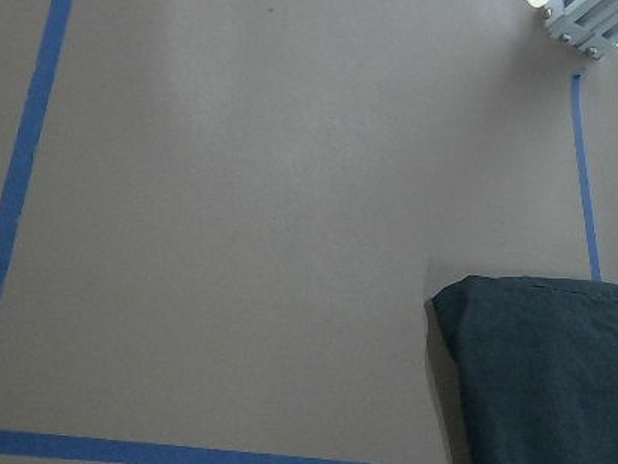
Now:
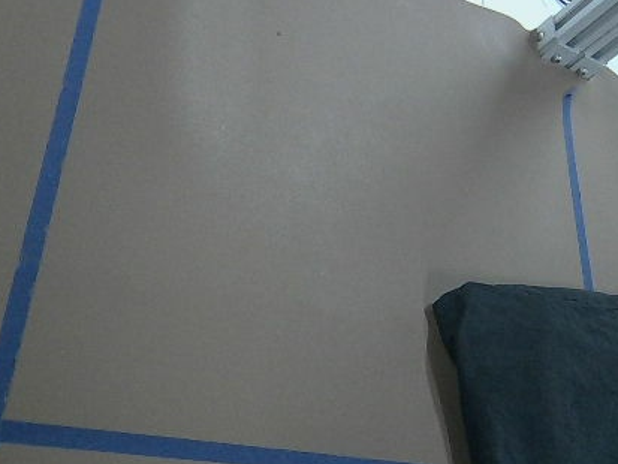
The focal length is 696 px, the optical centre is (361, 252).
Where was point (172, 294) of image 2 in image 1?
[154, 289]
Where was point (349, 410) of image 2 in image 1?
[343, 412]
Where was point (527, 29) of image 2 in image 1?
[534, 6]
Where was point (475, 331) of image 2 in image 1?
[477, 327]
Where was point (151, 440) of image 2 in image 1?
[131, 447]
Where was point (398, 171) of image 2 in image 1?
[397, 157]
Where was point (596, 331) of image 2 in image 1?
[604, 325]
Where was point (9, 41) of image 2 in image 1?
out of view
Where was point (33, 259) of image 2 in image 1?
[3, 254]
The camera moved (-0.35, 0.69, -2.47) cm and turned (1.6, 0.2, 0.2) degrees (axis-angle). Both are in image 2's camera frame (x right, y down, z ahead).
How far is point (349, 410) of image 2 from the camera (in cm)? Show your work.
Same point in image 1: (343, 412)
Lens distortion: small
Without the rotation = (343, 412) rotated by (-1.6, -0.2, -0.2) degrees = (341, 433)
Disparity in y = 433 - 410 = 23 px
Pixels from centre = 433 - 252 = 181 px
Depth = (focal length * move down - pixels from centre * move ahead) / disparity = (696 * 0.69 - 181 * (-2.47)) / 23 = (480.24 - (-447.07)) / 23 = 927.31 / 23 = 40.3 cm
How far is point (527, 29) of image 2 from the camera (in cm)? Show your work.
Same point in image 1: (534, 6)
Lens distortion: small
Without the rotation = (534, 6) rotated by (-1.6, -0.2, -0.2) degrees = (529, 27)
Disparity in x = 529 - 527 = 2 px, too small to triangulate
Depth ≈ 64.0 cm
